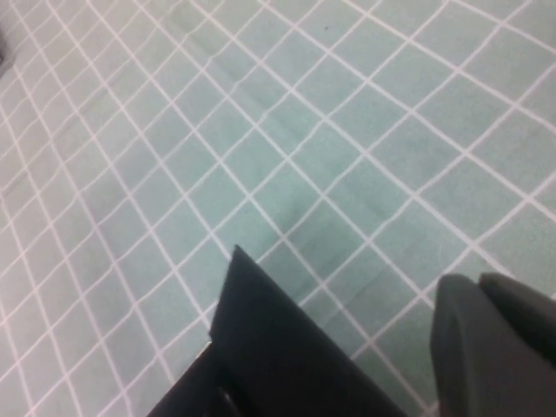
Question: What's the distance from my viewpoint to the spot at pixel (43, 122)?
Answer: 62.1 centimetres

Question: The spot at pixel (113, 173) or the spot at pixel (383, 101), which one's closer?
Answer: the spot at pixel (383, 101)

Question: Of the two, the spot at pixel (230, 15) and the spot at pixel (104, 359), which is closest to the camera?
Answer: the spot at pixel (104, 359)

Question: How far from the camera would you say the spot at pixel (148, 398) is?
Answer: 39.4 centimetres

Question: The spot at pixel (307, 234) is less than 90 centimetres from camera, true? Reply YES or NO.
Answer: YES

